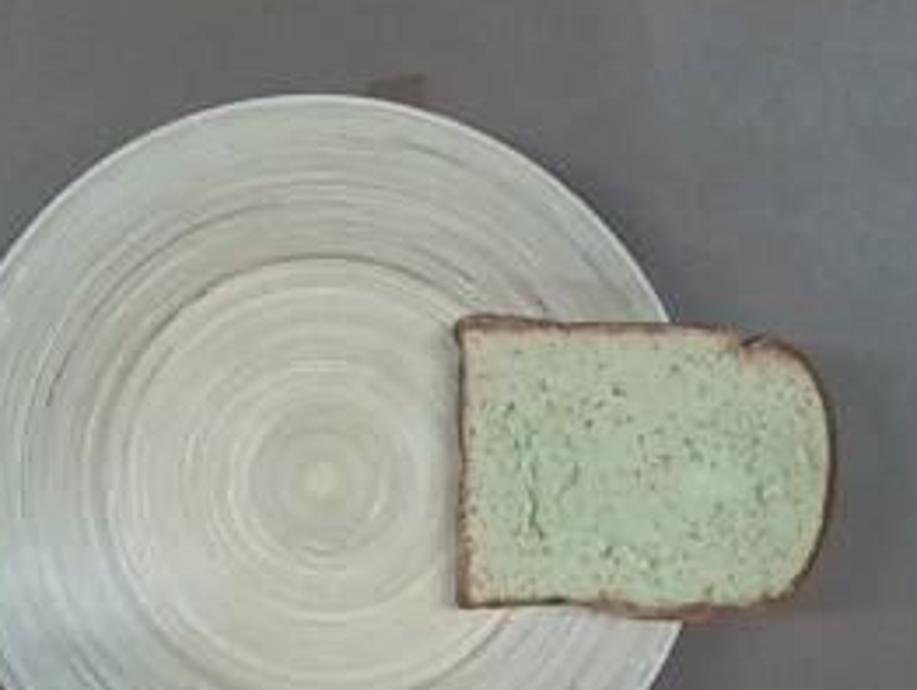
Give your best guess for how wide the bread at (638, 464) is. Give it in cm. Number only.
13.8
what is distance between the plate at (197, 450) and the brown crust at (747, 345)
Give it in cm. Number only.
22.4
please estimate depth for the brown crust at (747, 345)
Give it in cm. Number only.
48.9
